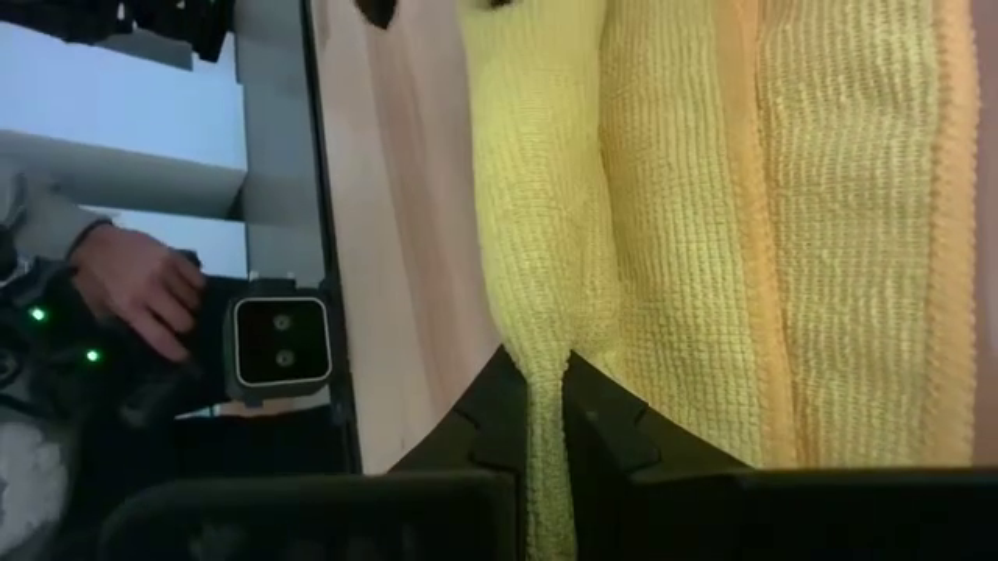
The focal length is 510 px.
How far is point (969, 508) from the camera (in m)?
0.04
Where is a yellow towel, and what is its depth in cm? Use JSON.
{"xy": [725, 139], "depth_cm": 10.1}
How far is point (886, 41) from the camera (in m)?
0.09
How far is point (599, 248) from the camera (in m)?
0.11
